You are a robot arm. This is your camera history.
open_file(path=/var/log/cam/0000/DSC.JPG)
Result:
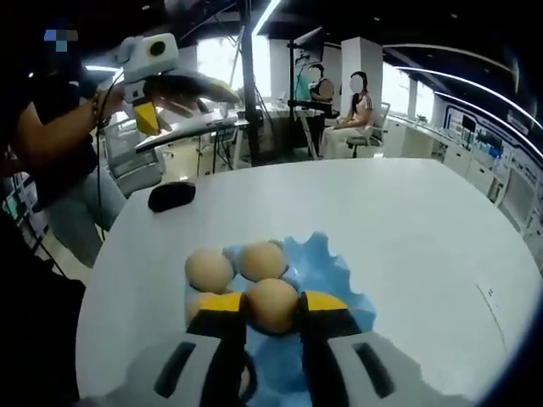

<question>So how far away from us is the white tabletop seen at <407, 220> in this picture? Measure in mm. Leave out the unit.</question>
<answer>246</answer>
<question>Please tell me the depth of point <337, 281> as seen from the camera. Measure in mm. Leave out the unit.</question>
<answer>145</answer>
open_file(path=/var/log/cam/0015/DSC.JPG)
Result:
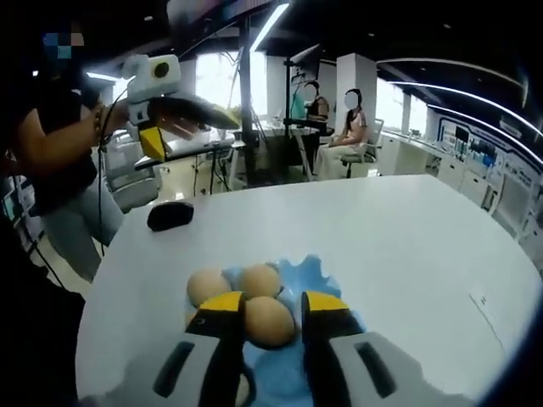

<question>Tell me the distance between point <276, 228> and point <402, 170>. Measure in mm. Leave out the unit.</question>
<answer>3033</answer>
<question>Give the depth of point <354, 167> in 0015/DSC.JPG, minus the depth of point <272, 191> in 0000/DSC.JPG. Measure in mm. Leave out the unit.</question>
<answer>1561</answer>
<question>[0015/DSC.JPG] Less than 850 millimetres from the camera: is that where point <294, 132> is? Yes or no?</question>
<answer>No.</answer>
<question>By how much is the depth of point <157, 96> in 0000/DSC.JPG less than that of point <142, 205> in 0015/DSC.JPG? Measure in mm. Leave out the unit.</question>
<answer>881</answer>
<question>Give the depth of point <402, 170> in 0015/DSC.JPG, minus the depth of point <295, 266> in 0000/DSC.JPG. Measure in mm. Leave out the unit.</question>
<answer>2200</answer>
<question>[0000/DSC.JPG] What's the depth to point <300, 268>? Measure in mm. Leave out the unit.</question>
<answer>162</answer>
